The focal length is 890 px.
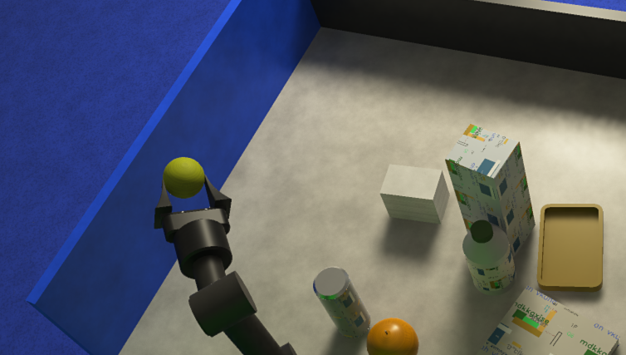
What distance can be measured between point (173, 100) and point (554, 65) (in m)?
0.645

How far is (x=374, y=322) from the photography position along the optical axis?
1346 mm

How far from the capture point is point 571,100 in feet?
4.833

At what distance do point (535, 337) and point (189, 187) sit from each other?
535 millimetres

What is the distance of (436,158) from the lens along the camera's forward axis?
1.487 metres

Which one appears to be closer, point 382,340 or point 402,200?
point 382,340

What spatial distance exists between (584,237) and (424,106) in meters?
0.379

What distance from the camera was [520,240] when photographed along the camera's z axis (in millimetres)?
1335

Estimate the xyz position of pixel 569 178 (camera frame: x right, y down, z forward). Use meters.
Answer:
(0.400, 0.001, 1.389)

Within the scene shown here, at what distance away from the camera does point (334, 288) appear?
1.244 metres

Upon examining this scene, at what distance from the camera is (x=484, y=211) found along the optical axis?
126.8 centimetres

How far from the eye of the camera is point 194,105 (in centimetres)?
147.0

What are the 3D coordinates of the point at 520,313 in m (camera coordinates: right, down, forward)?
(0.293, 0.193, 1.261)

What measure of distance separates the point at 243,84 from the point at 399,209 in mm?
374

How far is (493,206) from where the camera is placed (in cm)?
123.8

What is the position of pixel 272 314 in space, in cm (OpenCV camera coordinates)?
(-6.4, 21.7, 140.7)

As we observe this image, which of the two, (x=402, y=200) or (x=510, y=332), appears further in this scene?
(x=402, y=200)

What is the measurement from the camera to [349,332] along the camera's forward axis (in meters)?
1.321

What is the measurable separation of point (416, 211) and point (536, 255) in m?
0.196

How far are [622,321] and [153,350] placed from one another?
28.32 inches
